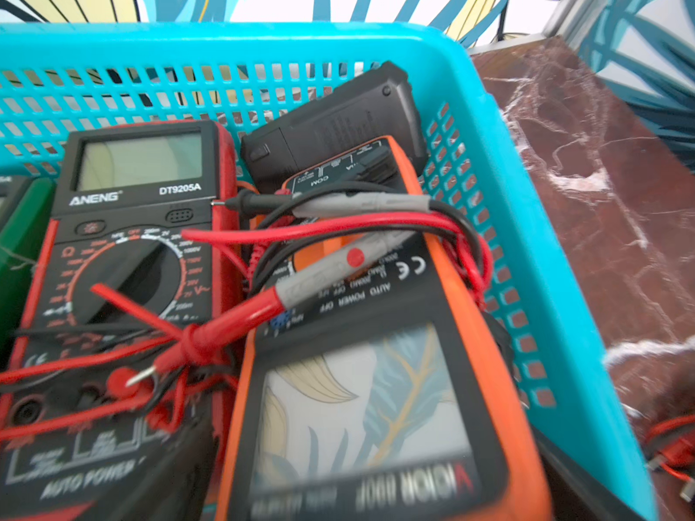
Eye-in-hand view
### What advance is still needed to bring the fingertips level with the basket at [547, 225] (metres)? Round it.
Projected onto the approach axis, the distance from the fingertips to the basket at [547, 225] comes to 0.07 metres.

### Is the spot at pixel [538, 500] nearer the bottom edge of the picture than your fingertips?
Yes.

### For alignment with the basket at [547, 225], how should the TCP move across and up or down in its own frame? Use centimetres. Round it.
To line the gripper up with the basket at [547, 225] in its own frame, it should move 9 centimetres right and 4 centimetres up.

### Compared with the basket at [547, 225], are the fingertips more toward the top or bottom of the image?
The fingertips are closer to the bottom edge than the basket at [547, 225].

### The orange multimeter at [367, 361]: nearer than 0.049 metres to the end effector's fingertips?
Yes.

